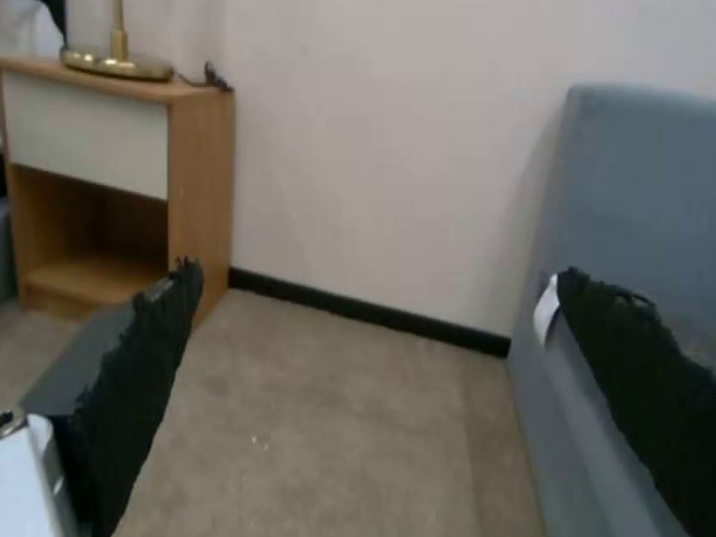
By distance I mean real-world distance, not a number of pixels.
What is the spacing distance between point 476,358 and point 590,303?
3.754 ft

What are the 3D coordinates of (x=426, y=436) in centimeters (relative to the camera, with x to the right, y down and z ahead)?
(14.5, 27.1, 91.6)

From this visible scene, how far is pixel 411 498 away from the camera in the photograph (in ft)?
2.553

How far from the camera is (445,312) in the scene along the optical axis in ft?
4.005

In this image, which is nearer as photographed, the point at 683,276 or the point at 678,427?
the point at 678,427

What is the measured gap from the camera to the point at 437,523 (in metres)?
0.744

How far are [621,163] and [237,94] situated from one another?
93.8 centimetres

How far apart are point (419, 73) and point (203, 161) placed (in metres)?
0.560

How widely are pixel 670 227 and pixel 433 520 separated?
0.681m

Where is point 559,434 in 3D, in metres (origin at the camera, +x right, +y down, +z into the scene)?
(0.339, 0.211, 0.723)

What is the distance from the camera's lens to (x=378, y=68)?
1096 mm

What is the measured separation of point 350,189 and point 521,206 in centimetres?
45.2

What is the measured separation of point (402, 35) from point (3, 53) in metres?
0.931

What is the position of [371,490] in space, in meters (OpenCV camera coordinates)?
(0.024, 0.304, 0.775)

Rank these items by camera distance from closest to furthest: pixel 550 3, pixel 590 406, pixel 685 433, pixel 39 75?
pixel 685 433 → pixel 590 406 → pixel 39 75 → pixel 550 3

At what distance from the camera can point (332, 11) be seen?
1079 mm

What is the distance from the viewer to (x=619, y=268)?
3.103 ft

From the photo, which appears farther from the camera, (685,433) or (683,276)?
(683,276)

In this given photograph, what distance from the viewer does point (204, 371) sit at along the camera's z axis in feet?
3.121

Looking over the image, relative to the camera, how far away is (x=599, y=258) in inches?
37.50

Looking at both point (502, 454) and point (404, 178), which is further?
point (404, 178)

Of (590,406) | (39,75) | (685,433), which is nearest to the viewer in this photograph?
(685,433)

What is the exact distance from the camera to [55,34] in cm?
110.3
